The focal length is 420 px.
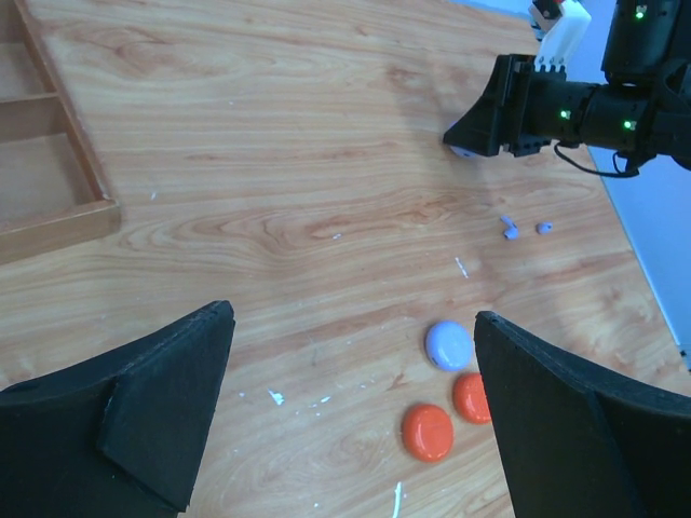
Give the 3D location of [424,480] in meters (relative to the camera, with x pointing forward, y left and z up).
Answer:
(0.372, -0.064, -0.194)

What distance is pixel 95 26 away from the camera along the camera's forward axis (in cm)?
36.4

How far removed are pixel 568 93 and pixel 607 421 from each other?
0.405m

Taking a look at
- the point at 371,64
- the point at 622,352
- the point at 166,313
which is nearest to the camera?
the point at 166,313

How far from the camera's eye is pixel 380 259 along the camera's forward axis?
1.403 ft

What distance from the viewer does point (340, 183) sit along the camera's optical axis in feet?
1.425

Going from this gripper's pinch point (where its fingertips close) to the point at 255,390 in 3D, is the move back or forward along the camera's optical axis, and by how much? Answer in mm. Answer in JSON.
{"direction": "forward", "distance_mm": 180}

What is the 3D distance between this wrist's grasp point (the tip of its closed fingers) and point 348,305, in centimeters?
24.4

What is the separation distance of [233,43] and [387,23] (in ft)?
0.761

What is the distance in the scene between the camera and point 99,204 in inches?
10.80

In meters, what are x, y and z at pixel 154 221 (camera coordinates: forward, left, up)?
(0.335, 0.158, 0.033)

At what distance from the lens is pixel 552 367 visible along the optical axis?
91 millimetres

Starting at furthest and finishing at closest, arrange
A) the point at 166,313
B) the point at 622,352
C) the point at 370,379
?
the point at 622,352
the point at 370,379
the point at 166,313

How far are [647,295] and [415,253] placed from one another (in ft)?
1.452

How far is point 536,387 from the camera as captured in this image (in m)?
0.097

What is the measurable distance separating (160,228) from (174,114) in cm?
11.1

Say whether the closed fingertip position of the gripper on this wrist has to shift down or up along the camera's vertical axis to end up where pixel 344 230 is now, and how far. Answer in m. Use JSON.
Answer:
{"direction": "up", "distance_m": 0.051}

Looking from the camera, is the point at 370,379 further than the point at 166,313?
Yes

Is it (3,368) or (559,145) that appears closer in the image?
(3,368)

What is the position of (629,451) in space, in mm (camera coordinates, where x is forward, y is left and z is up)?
(63, -42, -29)

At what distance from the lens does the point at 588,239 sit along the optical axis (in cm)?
61.9

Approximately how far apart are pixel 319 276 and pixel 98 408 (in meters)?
0.316

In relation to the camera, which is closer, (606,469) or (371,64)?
(606,469)

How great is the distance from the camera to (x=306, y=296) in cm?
37.6

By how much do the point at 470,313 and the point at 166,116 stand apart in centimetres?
35.8

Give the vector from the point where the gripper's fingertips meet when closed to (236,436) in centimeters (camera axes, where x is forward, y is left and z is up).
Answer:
(16.3, 8.5, -11.1)

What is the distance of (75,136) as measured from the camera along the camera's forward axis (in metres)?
0.291
